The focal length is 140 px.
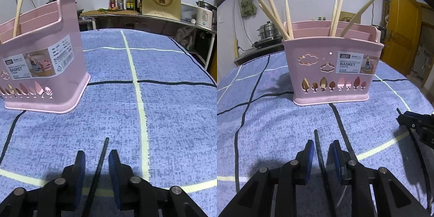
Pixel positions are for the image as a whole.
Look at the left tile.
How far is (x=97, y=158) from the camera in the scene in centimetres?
12.2

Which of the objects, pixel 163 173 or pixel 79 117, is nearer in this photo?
pixel 163 173

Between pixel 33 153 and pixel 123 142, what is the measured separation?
99 mm

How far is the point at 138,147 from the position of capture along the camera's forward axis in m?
0.127

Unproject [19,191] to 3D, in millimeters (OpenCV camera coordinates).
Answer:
(-50, 47, 55)

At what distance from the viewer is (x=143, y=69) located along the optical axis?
0.757 ft

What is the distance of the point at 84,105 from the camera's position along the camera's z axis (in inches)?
6.82

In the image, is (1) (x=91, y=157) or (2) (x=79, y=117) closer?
(1) (x=91, y=157)

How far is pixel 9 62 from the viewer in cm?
12.3

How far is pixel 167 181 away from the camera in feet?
0.331

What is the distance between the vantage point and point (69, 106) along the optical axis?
0.557 ft

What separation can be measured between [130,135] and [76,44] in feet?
0.444

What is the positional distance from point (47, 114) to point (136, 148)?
0.392ft

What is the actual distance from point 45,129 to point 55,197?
10.8cm

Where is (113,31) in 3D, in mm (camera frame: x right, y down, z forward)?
(21, -260, 407)

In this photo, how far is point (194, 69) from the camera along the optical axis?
231 millimetres

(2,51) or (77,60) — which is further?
(77,60)
